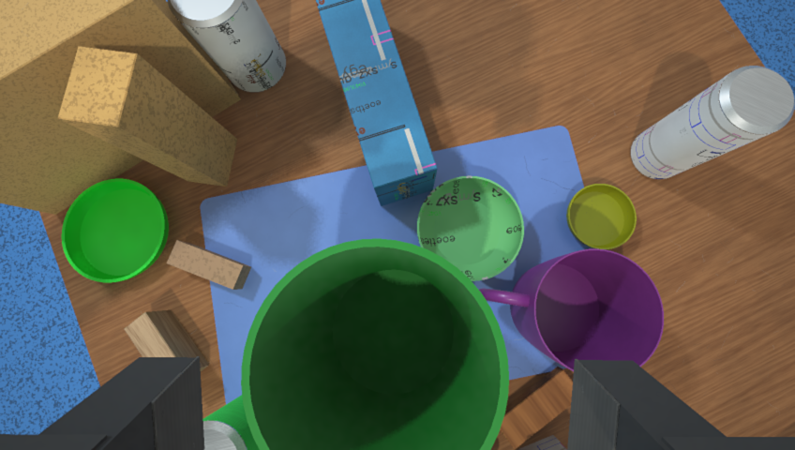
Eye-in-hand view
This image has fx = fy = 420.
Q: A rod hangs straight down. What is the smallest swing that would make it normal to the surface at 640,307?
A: 88°
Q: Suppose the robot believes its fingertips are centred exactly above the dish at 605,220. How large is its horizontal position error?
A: 21.4 cm
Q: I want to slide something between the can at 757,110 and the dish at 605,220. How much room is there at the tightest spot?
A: 3.6 cm
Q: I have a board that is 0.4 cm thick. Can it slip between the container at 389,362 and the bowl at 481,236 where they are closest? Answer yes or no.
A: yes
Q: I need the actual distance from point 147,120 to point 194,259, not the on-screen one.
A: 15.0 cm
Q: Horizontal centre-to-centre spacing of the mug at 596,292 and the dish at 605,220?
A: 9.8 cm
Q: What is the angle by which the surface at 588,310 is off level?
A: 0°
